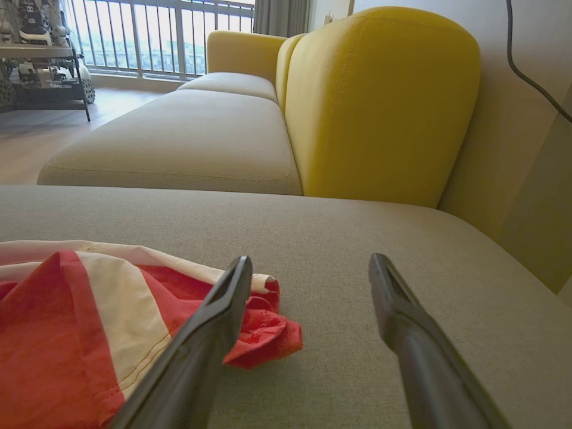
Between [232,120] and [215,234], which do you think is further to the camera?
[232,120]

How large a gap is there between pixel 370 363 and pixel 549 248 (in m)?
0.57

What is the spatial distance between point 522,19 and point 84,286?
0.73 metres

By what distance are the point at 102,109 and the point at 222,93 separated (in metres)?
1.68

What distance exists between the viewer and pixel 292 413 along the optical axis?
18.4 cm

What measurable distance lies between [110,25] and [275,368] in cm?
449.1

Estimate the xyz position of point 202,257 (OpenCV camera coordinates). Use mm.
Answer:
(-86, 45, 309)

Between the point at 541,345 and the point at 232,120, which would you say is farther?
the point at 232,120

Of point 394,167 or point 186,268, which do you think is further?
point 394,167

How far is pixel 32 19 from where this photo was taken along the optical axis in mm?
2347

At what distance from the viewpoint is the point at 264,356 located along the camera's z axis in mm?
177

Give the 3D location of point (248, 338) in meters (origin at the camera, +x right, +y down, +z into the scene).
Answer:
(-0.024, 0.078, 0.181)

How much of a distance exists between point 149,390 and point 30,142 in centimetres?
229.6

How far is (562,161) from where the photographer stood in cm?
45.4

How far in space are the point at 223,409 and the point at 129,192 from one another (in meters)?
0.36

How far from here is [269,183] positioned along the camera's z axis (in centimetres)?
68.2

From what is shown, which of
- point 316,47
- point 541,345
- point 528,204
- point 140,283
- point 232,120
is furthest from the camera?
point 232,120

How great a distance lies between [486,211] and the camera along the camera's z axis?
1.794 feet

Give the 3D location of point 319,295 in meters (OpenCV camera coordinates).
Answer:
(0.032, 0.078, 0.274)

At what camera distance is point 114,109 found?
8.786 feet

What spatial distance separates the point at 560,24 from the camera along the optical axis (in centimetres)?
42.2

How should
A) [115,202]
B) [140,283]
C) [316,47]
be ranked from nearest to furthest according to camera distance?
[140,283] < [115,202] < [316,47]

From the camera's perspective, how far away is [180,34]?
3.61m
